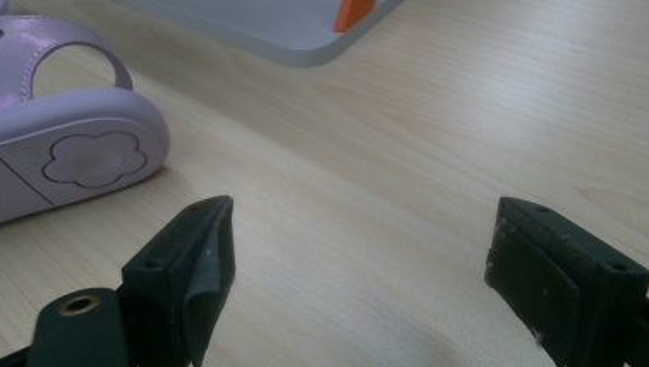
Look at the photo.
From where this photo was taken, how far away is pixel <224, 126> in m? 0.201 metres
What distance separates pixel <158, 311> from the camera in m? 0.064 metres
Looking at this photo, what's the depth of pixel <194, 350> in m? 0.071 metres
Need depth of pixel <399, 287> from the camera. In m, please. 0.140 metres
